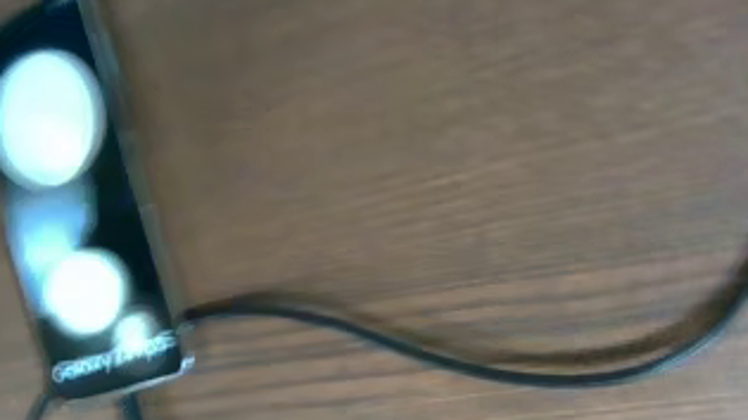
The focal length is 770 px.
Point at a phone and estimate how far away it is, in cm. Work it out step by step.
Pixel: (46, 79)
Endpoints: (25, 11), (120, 393)
Apparent size = √((120 - 25)² + (393 - 11)²) = 394 px
Physical size ≈ 16.5 cm
Depth = focal length · physical size / apparent size = 770 · 16.5 / 394 = 32.2 cm
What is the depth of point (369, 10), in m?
0.272
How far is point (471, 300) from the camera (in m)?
0.267
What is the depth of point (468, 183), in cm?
26.4
